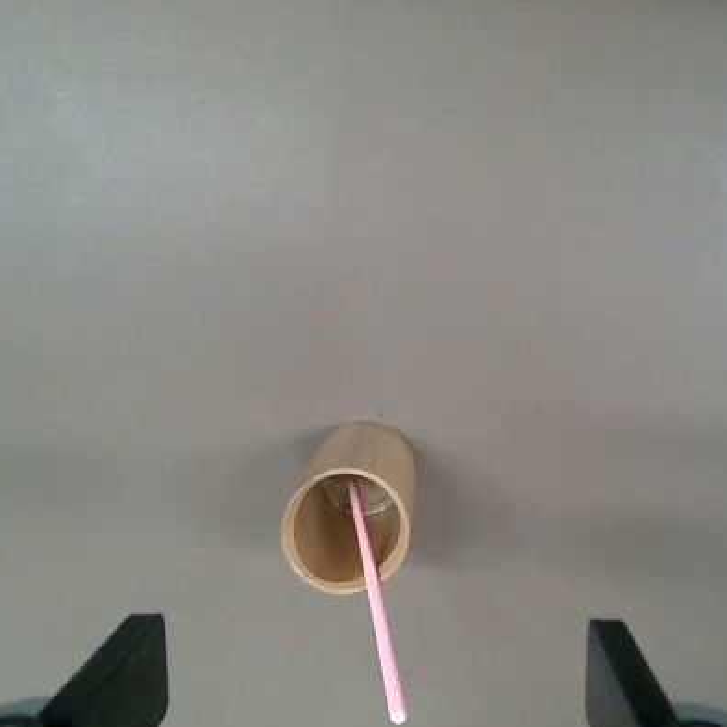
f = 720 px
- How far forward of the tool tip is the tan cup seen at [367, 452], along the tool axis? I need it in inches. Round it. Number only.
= 12
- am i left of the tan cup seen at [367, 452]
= No
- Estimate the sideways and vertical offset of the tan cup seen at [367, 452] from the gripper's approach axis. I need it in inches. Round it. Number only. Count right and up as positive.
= -1, -1
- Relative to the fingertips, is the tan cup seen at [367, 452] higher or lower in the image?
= Higher
